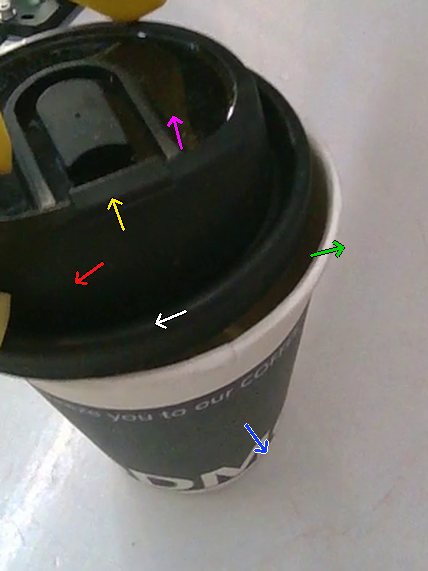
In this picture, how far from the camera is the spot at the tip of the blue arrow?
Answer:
~7.8 inches.
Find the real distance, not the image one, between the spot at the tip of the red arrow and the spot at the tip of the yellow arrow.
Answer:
~0.6 inches.
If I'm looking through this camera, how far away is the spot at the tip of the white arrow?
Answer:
~3.6 inches.
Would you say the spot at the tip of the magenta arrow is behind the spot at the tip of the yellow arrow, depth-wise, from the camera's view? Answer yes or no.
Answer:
Yes.
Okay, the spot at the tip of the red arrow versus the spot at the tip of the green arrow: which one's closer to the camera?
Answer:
The spot at the tip of the red arrow.
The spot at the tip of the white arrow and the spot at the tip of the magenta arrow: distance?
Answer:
~1.8 inches.
